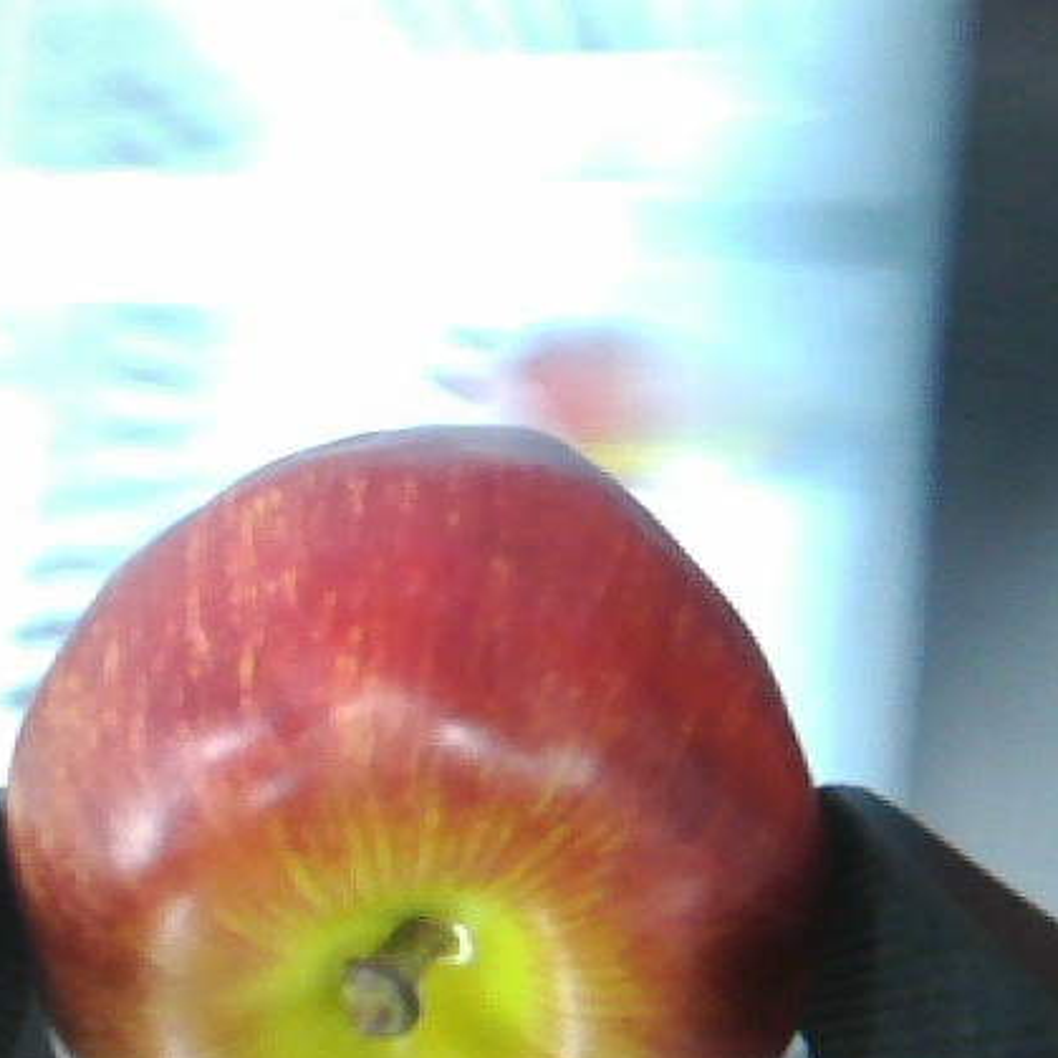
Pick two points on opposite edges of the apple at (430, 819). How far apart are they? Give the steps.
True size ~ 6.9 cm
Endpoints: (8, 819), (819, 819)
Size in pixels = 819 - 8 = 811 px
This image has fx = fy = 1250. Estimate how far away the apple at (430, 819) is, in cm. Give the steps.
Depth = focal length * true size / size in pixels = 1250 * 6.9 / 811 = 10.6 cm
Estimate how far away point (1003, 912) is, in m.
0.094
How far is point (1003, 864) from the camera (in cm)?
31.7
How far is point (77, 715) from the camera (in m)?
0.111
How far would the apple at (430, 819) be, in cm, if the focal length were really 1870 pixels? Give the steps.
Depth = focal length * true size / size in pixels = 1870 * 6.9 / 811 = 15.9 cm
